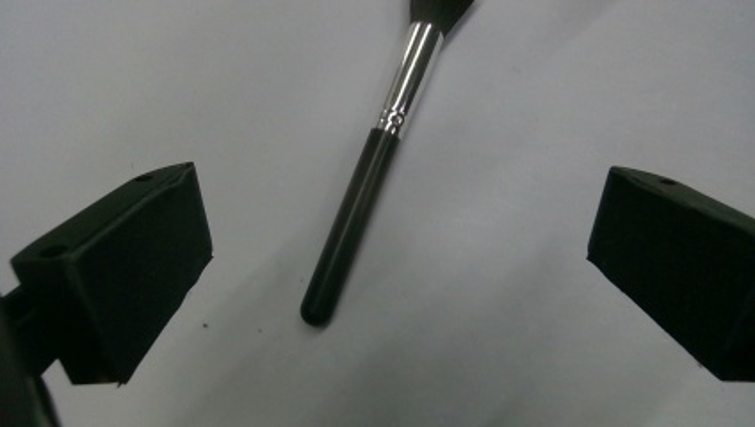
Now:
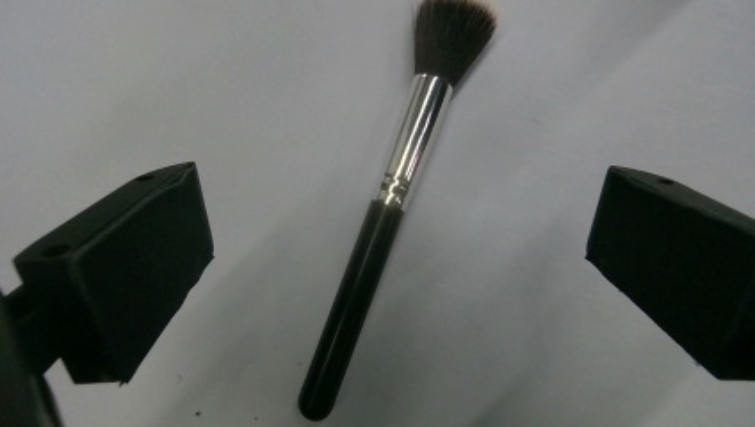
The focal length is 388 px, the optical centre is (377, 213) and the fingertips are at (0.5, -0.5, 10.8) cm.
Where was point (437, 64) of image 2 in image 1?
[430, 13]
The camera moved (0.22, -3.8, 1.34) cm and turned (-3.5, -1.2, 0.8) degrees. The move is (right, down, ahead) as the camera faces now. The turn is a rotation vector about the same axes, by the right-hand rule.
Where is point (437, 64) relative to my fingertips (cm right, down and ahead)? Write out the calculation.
Same point in image 1: (430, 13)
Lens distortion: small
Without the rotation = (430, 13) rotated by (3.5, 1.2, -0.8) degrees = (437, -20)
Parallax in y = -20 − 64 = -84 px
Pixels from centre = -20 − 213 = -233 px
Depth = (focal length × move down − pixels from centre × move ahead) ÷ parallax = (388 × (-3.8) − (-233) × 1.34) ÷ (-84) = (-1474.4 − (-312.22)) ÷ (-84) = -1162.18 ÷ (-84) = 13.8 cm
Right of the camera = (x − centre x) × depth ÷ focal length = (437 − 377) × 13.8 ÷ 388 = 2.1 cm
Down from the camera = (y − centre y) × depth ÷ focal length = (64 − 213) × 13.8 ÷ 388 = -5.3 cm
From the fingertips = (right, down, depth) − fingertips = (2.1, -5.3, 13.8) − (0.5, -0.5, 10.8) = (1.6, -4.8, 3.0) cm
Between the fingers? no
